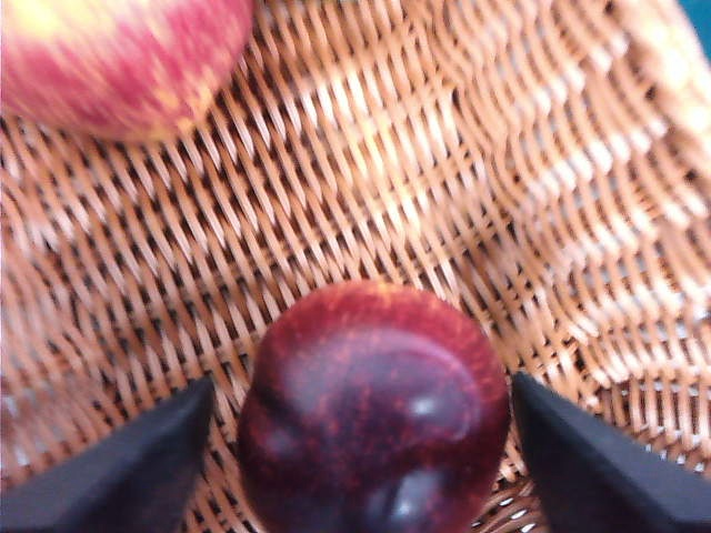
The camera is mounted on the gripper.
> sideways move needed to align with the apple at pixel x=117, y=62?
Left by 0.050 m.
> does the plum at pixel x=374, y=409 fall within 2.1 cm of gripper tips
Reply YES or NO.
NO.
